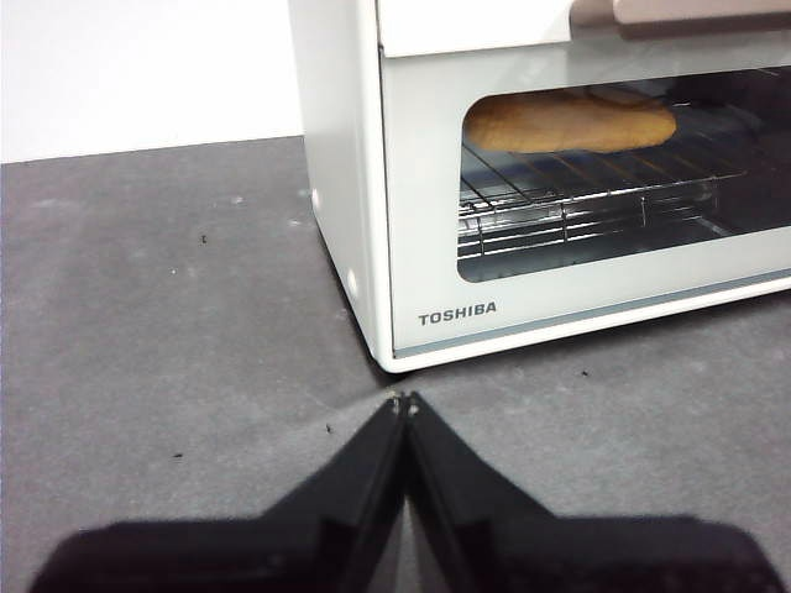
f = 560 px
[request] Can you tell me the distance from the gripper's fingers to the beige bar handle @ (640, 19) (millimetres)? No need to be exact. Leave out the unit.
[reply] 162
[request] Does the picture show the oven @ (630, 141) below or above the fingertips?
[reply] above
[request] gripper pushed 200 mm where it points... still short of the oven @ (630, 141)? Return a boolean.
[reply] true
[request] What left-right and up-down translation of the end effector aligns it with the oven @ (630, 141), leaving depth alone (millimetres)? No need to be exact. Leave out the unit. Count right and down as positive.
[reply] (144, -38)
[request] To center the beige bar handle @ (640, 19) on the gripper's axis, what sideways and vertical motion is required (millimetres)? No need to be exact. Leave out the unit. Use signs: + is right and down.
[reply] (79, -92)
